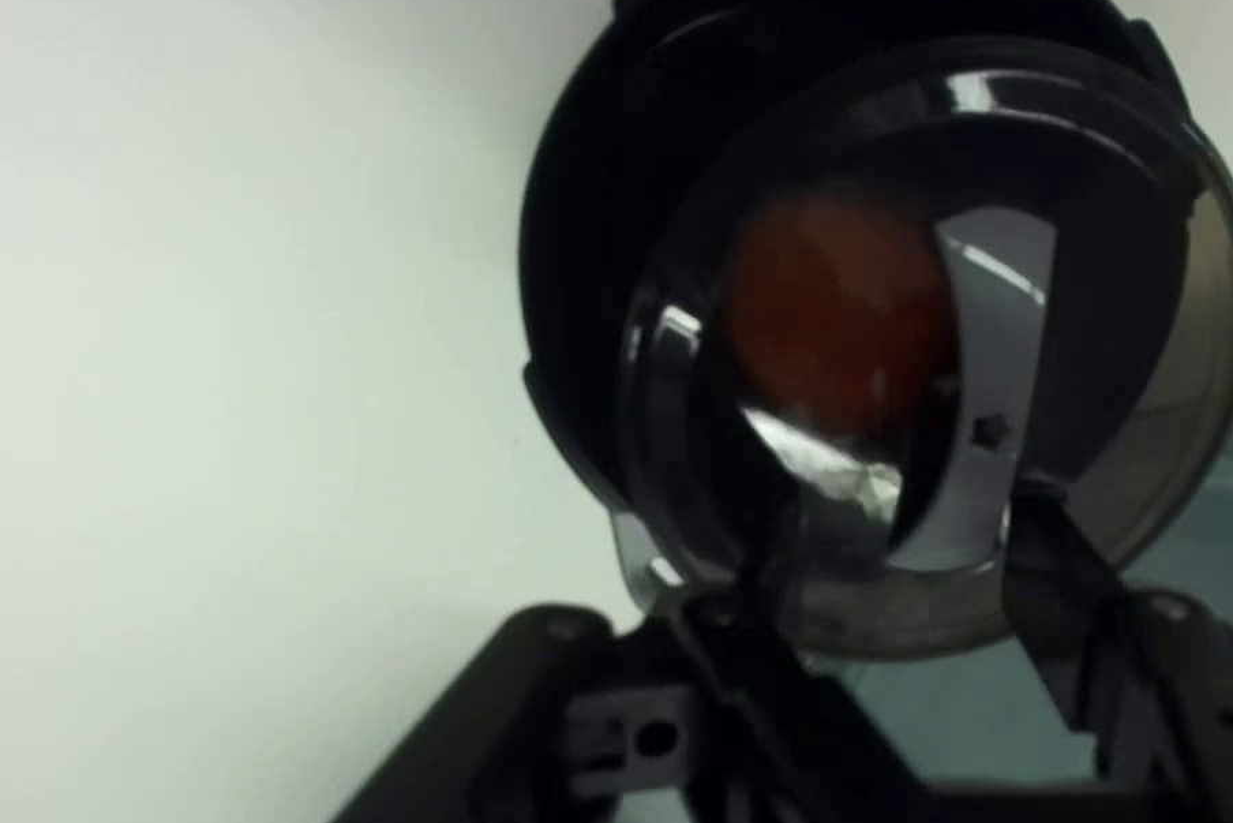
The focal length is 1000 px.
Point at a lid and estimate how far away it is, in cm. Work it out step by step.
Position in the image: (944, 314)
Edge pixels: (645, 526), (1218, 162)
Size in the image = √((1218 − 645)² + (526 − 162)²) = 679 px
Physical size ≈ 10.3 cm
Distance = focal length × physical size ÷ size in the image = 1000 × 10.3 ÷ 679 = 15.2 cm
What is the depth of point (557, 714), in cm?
10.5
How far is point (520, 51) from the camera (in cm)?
22.7
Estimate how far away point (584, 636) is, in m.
0.119
